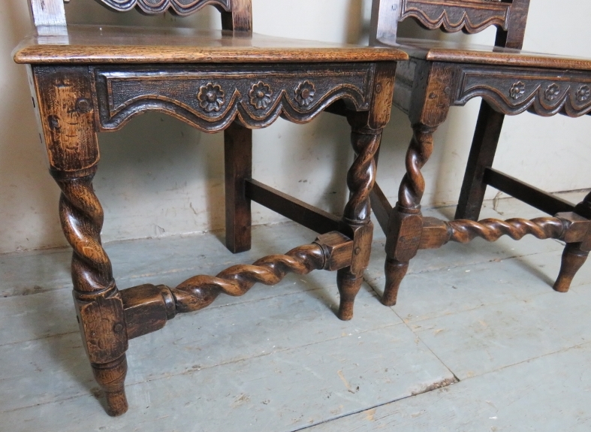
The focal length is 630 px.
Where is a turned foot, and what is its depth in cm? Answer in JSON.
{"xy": [113, 384], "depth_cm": 82.8}
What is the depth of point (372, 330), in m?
1.05
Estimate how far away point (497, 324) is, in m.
1.09
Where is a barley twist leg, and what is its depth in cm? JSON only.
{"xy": [94, 288], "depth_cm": 77.5}
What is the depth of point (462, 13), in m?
1.21
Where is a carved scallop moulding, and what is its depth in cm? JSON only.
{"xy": [230, 92], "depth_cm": 77.1}
